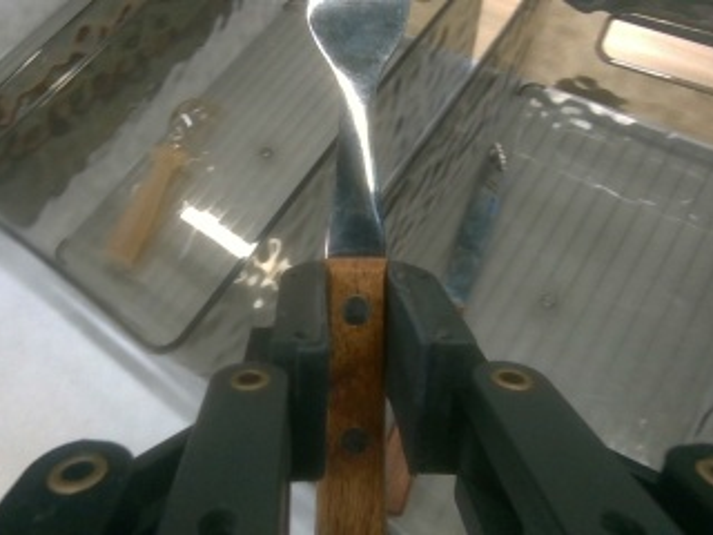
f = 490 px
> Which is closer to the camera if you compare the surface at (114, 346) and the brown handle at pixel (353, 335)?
the brown handle at pixel (353, 335)
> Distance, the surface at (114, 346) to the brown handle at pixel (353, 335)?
8.6 in
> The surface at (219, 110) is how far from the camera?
12.6 in
